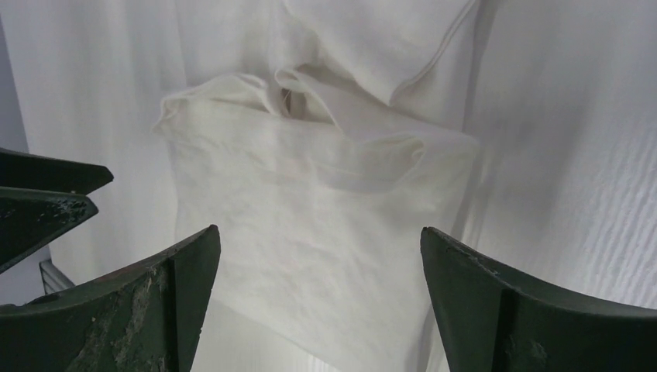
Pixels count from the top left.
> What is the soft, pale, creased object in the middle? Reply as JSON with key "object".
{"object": "cloth"}
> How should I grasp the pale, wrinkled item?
Gently pinch a raised fold and lift it slowly.
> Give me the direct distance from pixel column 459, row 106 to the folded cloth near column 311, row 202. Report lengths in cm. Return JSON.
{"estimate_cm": 10.2}
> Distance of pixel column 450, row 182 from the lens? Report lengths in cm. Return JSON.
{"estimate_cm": 16.9}
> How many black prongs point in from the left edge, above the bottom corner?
There are two black prongs there.
